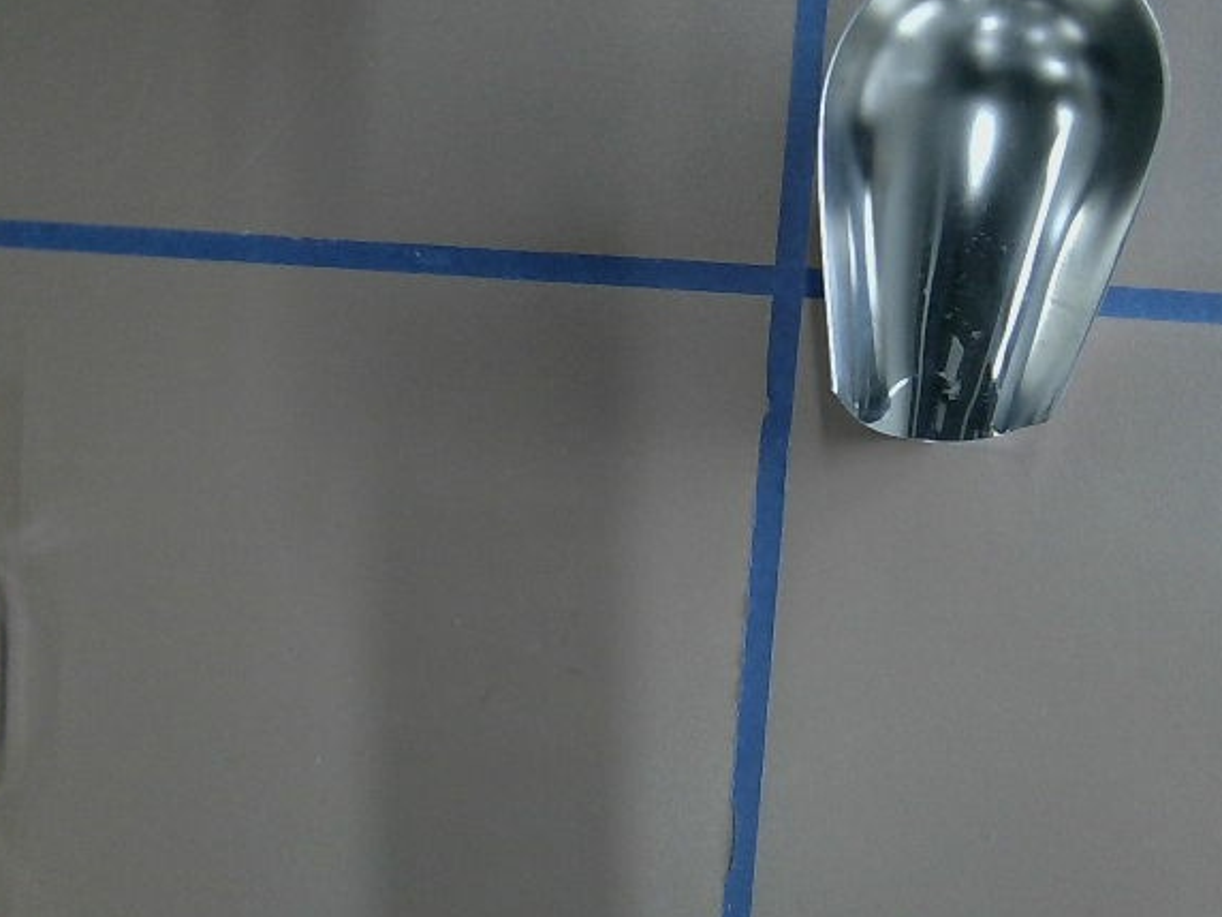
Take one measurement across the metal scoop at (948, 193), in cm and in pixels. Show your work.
True size ≈ 9.2 cm
Endpoints: (821, 193), (1139, 193)
Size in pixels = 1139 - 821 = 318 px
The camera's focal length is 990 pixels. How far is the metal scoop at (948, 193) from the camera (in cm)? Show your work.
Distance = focal length * true size / size in pixels = 990 * 9.2 / 318 = 28.6 cm
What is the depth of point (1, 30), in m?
0.347
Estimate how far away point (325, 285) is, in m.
0.342
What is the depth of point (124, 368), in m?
0.350
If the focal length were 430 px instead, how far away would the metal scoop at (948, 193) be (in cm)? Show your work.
Distance = focal length * true size / size in pixels = 430 * 9.2 / 318 = 12.4 cm
